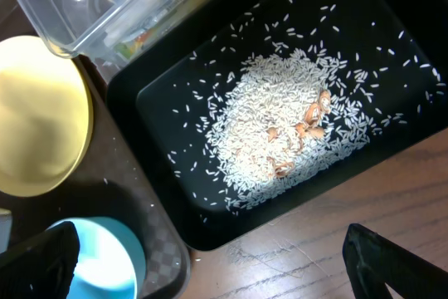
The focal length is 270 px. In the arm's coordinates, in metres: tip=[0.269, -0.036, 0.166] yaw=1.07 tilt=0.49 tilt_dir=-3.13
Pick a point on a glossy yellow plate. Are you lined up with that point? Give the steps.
Glossy yellow plate: pixel (26, 109)
Where the gripper would land: (253, 183)
Gap right in the image ≈ -0.275 m
Gap up in the image ≈ 0.081 m
Image right, in the arm's axes = (cos(yaw), sin(yaw)) = (cos(1.07), sin(1.07)) = (0.480, 0.877)
Image up, in the arm's axes = (-sin(yaw), cos(yaw)) = (-0.877, 0.480)
Move = gap right × image right + gap up × image up = -0.275 × (0.480, 0.877) + 0.081 × (-0.877, 0.480) = (-0.203, -0.202) m
Goal = tip + move = (0.269, -0.036) + (-0.203, -0.202) = (0.066, -0.238) m
Length of the move = √((-0.203)² + (-0.202)²) = 0.286 m
Lined up (within 0.02 m)? 0.286 ≥ 0.02, so no
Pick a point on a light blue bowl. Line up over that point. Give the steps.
Light blue bowl: pixel (109, 272)
Where the gripper would land: (253, 183)
Gap right in the image ≈ -0.160 m
Gap up in the image ≈ -0.107 m
Image right, in the arm's axes = (cos(yaw), sin(yaw)) = (cos(1.07), sin(1.07)) = (0.480, 0.877)
Image up, in the arm's axes = (-sin(yaw), cos(yaw)) = (-0.877, 0.480)
Move = gap right × image right + gap up × image up = -0.160 × (0.480, 0.877) + (-0.107) × (-0.877, 0.480) = (0.017, -0.192) m
Goal = tip + move = (0.269, -0.036) + (0.017, -0.192) = (0.286, -0.228) m
Length of the move = √(0.017² + (-0.192)²) = 0.193 m
Lined up already (within 0.02 m)? 0.193 ≥ 0.02, so no
